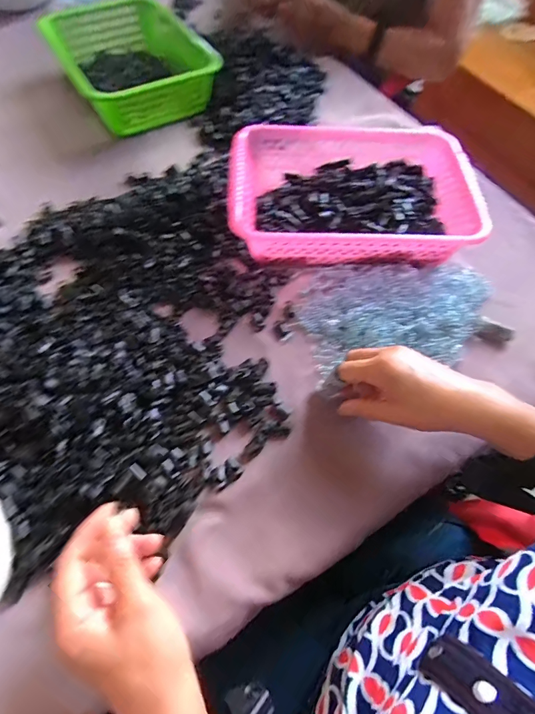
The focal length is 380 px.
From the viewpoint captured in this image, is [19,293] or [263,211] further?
[263,211]

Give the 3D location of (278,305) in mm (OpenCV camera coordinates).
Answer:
(14, -63, 466)

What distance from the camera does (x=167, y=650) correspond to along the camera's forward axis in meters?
0.237

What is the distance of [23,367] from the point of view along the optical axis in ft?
1.234

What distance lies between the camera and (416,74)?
85.7 centimetres

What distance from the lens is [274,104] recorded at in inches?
26.15

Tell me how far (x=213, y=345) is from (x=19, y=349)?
20.0cm

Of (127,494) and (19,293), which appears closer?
(127,494)

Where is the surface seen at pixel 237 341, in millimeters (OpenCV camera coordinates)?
(-35, -17, 439)

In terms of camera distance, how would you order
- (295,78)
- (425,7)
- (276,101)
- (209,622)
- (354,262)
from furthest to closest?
(425,7) > (295,78) > (276,101) > (354,262) > (209,622)

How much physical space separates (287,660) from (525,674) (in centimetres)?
25.6

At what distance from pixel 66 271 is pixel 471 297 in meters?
0.510

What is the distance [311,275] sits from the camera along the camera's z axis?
493 millimetres

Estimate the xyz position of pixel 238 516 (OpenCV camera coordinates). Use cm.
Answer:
(-2.7, 14.8, 35.0)

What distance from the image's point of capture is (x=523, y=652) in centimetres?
21.0

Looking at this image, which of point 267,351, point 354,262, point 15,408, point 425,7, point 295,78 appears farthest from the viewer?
point 425,7

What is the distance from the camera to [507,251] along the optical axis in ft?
1.758

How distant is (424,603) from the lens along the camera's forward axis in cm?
30.8

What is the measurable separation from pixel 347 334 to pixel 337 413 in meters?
0.099

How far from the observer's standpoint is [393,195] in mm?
522

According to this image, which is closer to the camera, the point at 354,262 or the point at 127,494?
the point at 127,494

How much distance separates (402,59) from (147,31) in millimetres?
536

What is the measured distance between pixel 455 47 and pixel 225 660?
1.084 metres
